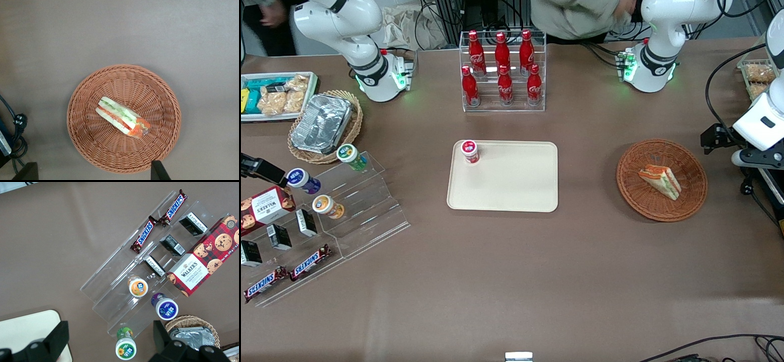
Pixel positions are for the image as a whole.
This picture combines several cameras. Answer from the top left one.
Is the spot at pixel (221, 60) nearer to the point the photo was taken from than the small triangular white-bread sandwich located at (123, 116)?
Nope
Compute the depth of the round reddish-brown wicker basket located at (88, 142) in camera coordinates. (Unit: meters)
Around 0.539m.
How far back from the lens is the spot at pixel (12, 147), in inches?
Roughly 21.1in.
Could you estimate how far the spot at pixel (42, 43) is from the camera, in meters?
The spot at pixel (42, 43) sits about 0.523m away.
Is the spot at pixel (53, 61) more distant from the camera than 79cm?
Nope
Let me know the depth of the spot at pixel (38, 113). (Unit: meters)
The depth is 0.557m.
